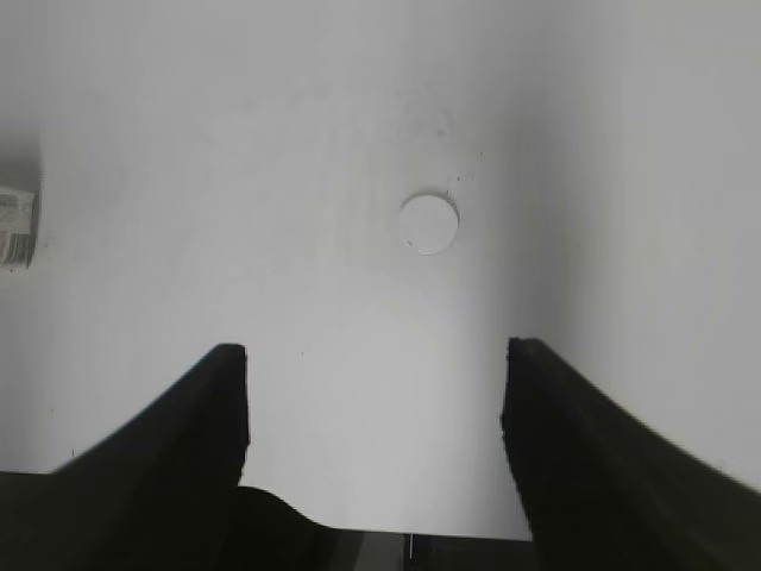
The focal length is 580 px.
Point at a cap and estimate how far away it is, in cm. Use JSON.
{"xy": [428, 223], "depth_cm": 37.5}
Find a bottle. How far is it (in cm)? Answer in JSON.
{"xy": [17, 228], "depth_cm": 38.8}
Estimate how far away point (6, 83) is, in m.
0.41
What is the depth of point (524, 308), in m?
0.37
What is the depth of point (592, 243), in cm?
36.8
